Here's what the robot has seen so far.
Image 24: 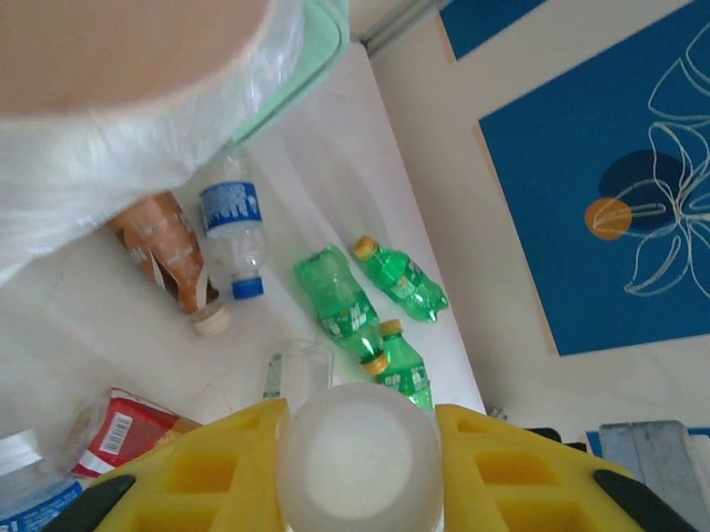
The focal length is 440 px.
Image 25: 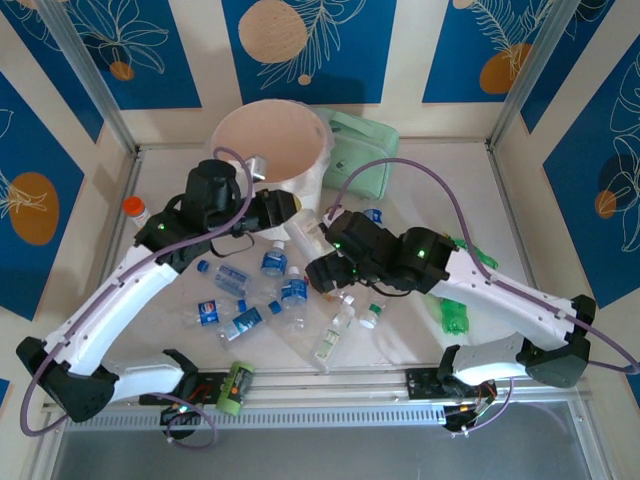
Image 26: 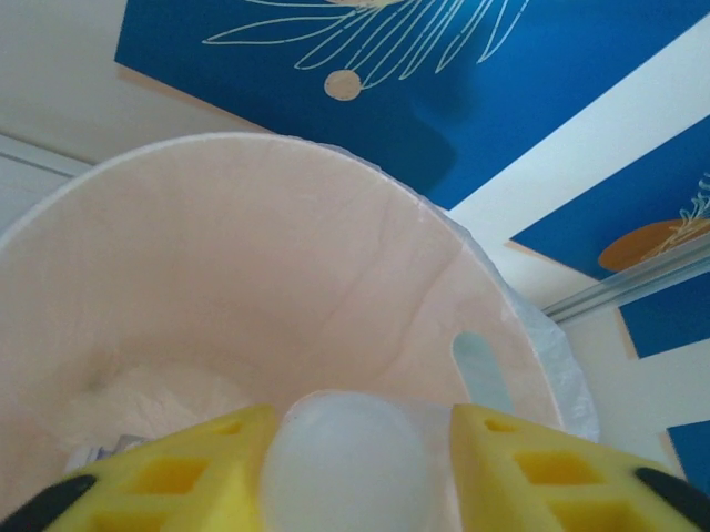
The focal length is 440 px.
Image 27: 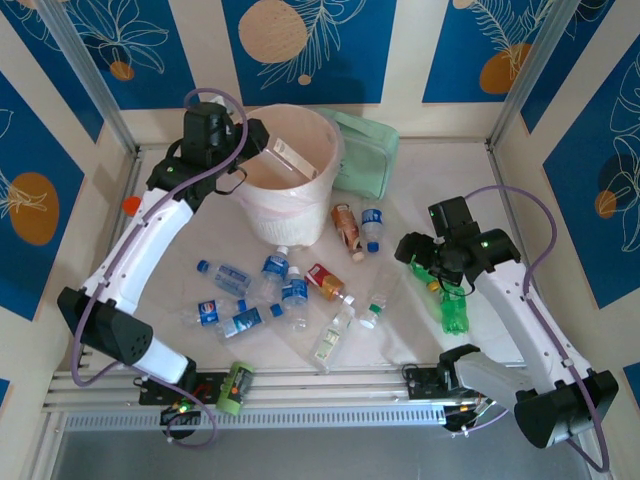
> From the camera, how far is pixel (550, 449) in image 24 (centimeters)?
About 7.1 cm.
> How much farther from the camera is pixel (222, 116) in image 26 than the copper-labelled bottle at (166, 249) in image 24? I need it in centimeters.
7.8 cm.
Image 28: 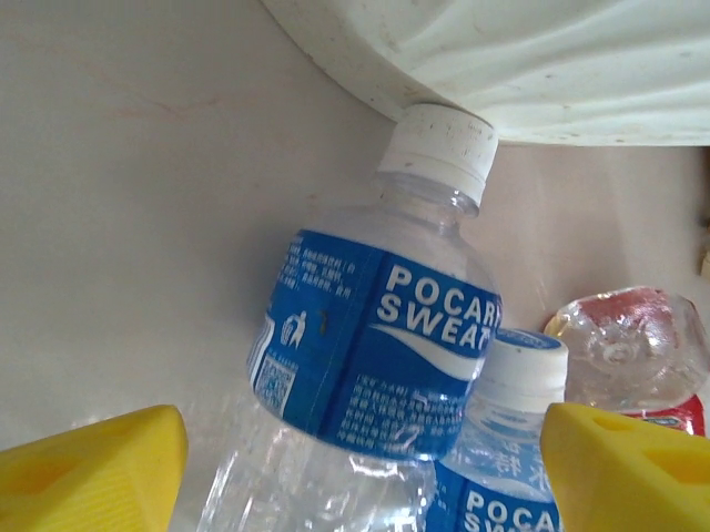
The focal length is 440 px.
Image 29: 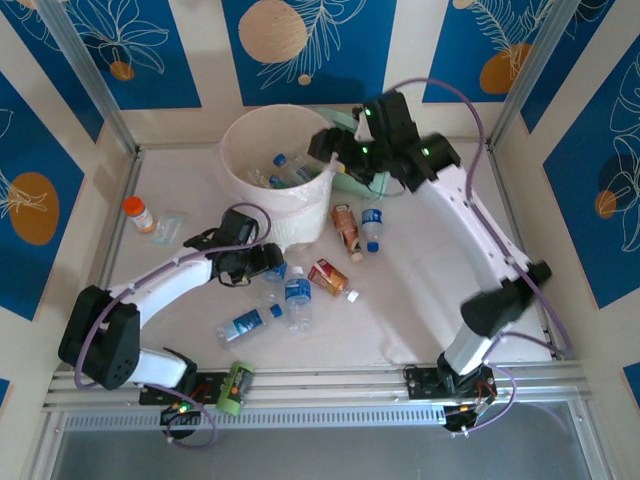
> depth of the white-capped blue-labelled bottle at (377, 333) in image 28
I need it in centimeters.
About 9.8 cm.
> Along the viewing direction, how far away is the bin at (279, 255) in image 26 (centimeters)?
About 28.6 cm.
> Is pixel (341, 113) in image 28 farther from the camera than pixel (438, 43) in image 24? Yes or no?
No.
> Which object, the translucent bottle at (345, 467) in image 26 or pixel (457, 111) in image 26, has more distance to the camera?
Pixel (457, 111) in image 26.
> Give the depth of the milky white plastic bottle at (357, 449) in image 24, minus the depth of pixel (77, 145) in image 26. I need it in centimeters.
-38.0 cm.
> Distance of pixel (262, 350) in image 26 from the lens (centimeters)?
About 36.8 cm.
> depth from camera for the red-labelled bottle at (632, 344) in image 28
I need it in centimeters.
About 16.7 cm.
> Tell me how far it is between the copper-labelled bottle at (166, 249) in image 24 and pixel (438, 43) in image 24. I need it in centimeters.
About 63.0 cm.
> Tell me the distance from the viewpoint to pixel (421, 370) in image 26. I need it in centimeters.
About 30.0 cm.
